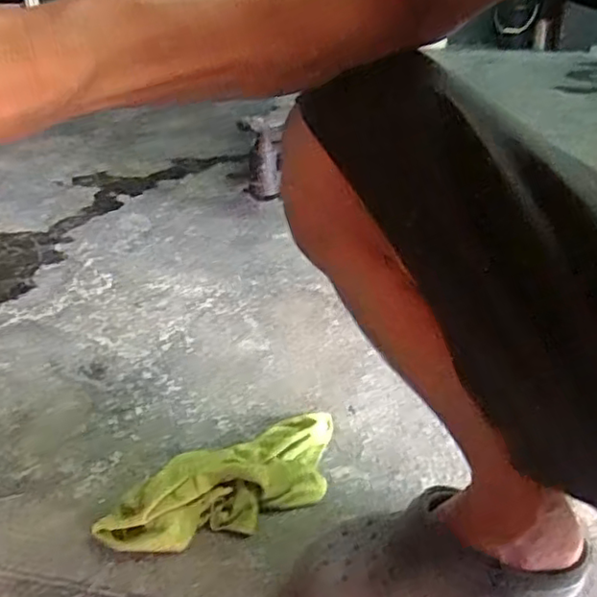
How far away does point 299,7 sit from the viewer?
0.944 feet

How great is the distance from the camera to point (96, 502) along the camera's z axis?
705mm

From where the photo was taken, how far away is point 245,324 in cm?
107.3

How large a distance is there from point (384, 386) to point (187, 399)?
0.913 feet

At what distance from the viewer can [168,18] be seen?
0.842 feet

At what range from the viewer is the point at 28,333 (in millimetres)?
1066

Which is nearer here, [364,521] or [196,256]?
[364,521]

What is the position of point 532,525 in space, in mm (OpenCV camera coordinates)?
(201, 196, 540)

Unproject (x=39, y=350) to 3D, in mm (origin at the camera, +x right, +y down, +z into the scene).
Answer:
(-417, 84, 1011)

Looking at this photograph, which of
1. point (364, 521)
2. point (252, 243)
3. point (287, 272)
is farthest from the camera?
point (252, 243)

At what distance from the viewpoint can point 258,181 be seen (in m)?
1.554

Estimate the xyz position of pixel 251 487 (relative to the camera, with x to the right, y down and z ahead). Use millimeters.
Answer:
(-49, 201, 667)

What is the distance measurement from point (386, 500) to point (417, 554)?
0.138 meters

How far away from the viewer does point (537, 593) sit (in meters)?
0.568

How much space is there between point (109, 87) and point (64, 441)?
2.141ft

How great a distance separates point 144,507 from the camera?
2.128ft

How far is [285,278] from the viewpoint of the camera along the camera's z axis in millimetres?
1231

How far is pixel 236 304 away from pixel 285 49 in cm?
86.3

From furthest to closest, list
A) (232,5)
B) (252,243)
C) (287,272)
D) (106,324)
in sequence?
(252,243) > (287,272) > (106,324) > (232,5)

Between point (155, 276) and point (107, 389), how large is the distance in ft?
1.297

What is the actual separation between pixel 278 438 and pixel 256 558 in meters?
0.172

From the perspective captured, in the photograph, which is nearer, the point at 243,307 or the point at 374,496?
the point at 374,496

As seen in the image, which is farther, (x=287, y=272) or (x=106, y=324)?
(x=287, y=272)
